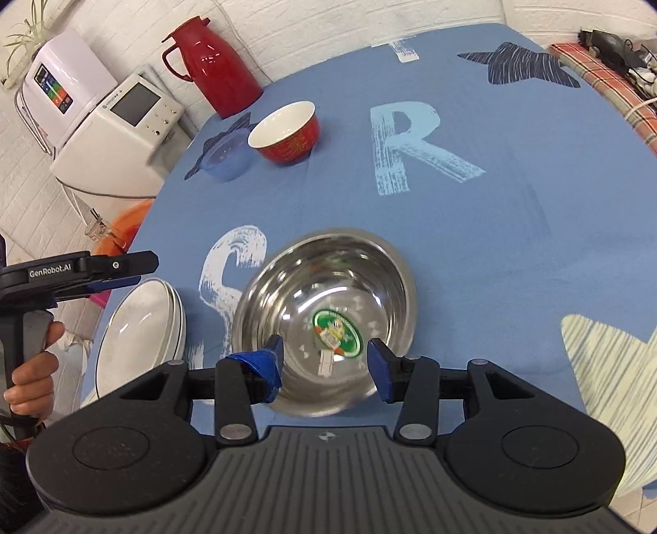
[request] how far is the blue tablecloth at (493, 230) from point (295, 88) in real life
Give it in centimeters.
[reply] about 59.2 cm
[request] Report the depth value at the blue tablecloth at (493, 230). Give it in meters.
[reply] about 0.239 m
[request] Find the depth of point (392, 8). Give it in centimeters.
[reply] about 53.3 cm
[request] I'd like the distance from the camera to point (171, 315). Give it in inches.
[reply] about 11.4 in
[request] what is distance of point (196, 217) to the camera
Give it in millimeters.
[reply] about 470 mm
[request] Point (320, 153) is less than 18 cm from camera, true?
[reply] no
